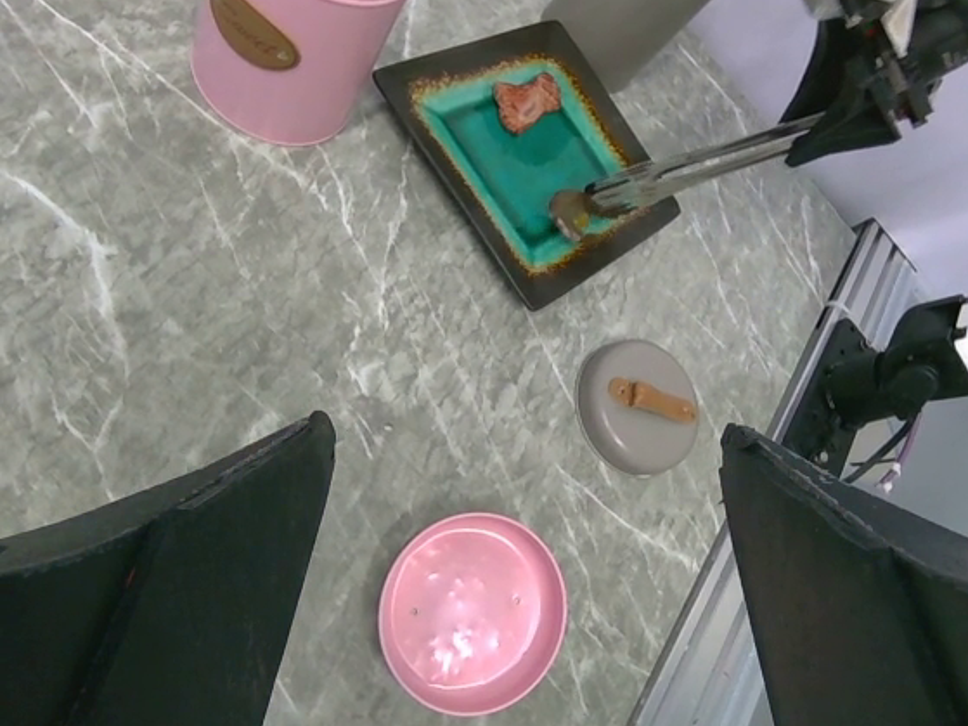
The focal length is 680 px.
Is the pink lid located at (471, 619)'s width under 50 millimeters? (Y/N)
N
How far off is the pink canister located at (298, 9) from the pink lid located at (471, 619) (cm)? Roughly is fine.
approximately 35 centimeters
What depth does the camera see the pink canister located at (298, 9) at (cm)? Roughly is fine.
approximately 35 centimeters
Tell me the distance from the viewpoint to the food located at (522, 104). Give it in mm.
approximately 555 millimeters
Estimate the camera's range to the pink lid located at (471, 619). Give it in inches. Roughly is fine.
approximately 16 inches
